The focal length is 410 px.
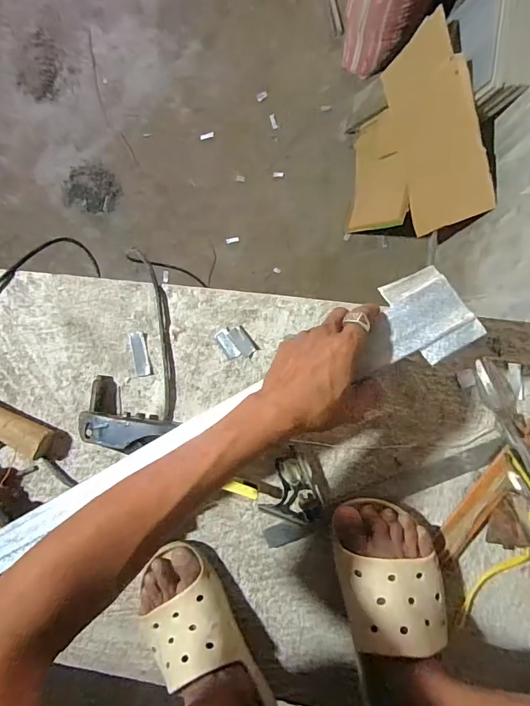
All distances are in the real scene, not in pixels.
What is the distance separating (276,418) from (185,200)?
4.835ft

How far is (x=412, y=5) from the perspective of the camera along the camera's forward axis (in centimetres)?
130.8

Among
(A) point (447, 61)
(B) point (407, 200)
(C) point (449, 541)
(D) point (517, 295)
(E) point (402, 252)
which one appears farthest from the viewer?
(E) point (402, 252)

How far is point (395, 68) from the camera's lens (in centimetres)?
127.8

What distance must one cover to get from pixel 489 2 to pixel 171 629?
60.81 inches

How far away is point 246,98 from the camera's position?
1559 mm

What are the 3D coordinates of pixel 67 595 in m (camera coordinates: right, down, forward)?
(-0.124, 0.150, 0.250)

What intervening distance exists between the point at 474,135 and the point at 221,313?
993mm

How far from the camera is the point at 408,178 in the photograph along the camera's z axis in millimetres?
1352

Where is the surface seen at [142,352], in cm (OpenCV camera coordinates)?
(-16.0, -0.3, 51.5)

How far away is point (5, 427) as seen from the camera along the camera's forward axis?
0.497 meters

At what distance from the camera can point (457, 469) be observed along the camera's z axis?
0.501m

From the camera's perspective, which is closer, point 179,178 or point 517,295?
point 517,295

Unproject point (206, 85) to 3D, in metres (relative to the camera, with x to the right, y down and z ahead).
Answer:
(-0.234, -1.047, 1.550)

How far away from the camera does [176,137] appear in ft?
5.180

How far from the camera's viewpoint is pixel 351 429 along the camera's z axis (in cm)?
51.0

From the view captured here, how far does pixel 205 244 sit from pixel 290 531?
130.1cm

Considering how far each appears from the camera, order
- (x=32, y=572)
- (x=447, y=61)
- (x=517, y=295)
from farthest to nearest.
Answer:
(x=447, y=61) > (x=517, y=295) > (x=32, y=572)

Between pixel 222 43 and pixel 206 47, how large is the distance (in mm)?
65

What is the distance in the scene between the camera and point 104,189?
162.7 centimetres

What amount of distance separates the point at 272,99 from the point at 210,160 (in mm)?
328

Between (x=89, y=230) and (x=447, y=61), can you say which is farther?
(x=89, y=230)

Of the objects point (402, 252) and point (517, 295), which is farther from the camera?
point (402, 252)
